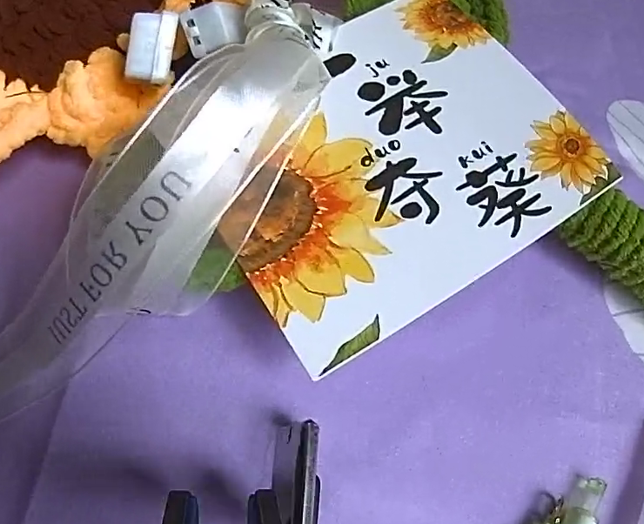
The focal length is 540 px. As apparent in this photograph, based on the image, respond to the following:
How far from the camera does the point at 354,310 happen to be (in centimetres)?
13.1

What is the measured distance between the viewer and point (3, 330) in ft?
0.503

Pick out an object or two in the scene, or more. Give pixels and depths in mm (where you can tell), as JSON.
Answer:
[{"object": "printed card", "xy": [431, 173], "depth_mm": 143}, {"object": "thin dark ruler", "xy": [308, 476]}]

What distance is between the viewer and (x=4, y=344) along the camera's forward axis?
0.497 ft

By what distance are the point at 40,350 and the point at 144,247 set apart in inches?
2.30

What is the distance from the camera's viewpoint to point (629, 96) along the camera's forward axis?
7.85 inches

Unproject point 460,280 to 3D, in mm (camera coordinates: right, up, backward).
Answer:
(35, -4, -134)

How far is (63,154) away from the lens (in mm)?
191

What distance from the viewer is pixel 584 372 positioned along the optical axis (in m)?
0.144

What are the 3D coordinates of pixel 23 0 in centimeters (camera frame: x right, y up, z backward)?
(-9.7, 9.8, -15.3)

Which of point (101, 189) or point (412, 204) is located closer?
point (101, 189)

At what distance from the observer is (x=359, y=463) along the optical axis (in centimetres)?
13.3

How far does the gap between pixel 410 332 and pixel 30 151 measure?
164 millimetres

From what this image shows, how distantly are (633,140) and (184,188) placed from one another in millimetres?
174

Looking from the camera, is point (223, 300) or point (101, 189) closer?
point (101, 189)

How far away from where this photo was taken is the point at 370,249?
0.137 meters

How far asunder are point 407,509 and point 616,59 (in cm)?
21.5

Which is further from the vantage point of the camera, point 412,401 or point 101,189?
point 412,401
